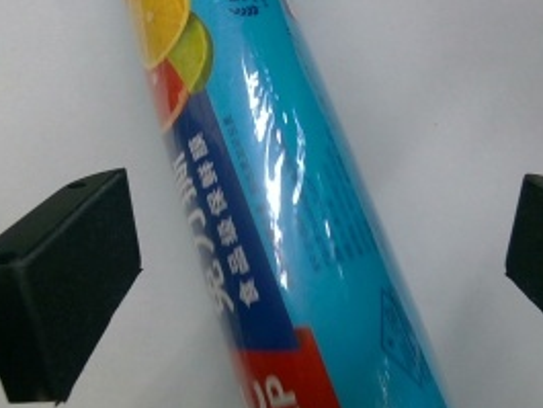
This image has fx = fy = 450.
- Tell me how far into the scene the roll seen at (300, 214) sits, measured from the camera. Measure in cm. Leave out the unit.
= 11.8
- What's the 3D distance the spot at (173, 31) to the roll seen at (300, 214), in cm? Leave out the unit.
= 6.8
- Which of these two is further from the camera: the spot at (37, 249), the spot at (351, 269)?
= spot at (351, 269)
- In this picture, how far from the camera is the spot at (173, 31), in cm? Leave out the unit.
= 13.5
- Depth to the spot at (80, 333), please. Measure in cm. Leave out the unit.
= 7.8
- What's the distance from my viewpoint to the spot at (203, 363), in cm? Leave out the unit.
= 16.7
